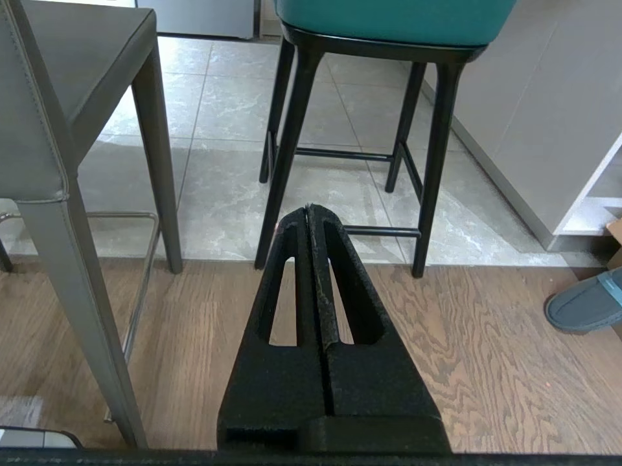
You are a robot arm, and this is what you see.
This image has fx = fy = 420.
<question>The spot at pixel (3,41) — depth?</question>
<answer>Approx. 9.3 inches</answer>
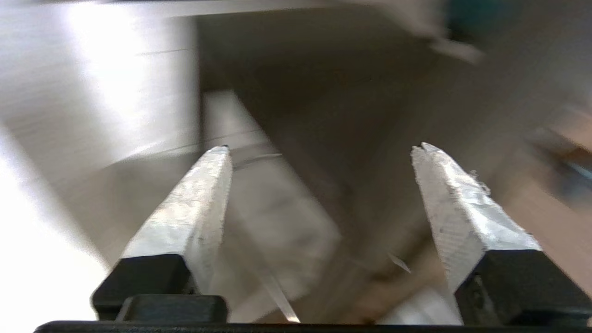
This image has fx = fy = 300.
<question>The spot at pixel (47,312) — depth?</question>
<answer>Approx. 25.1 inches</answer>
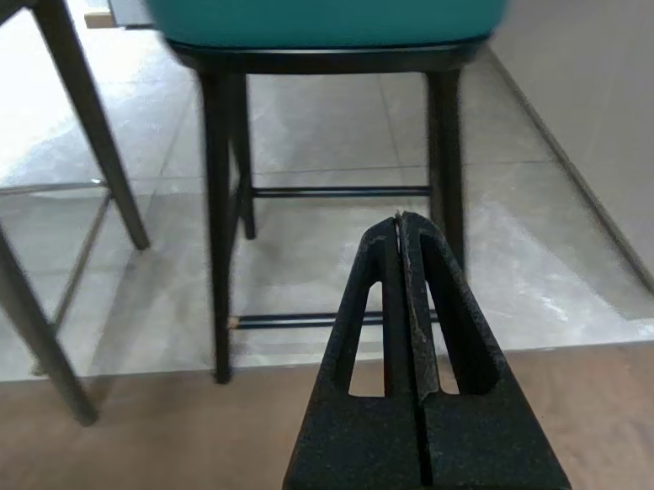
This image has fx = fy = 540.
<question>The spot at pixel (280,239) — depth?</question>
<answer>Approx. 46.3 inches</answer>
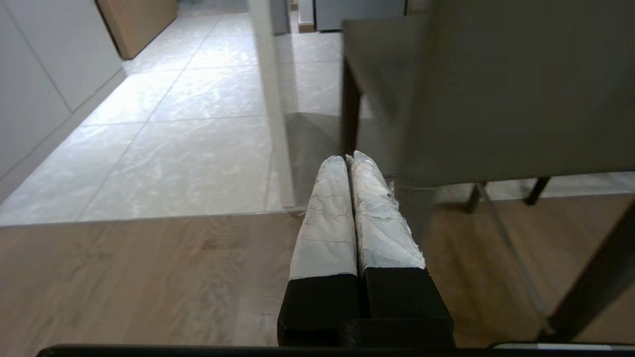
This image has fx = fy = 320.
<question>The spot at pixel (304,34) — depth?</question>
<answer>Approx. 89.5 inches</answer>
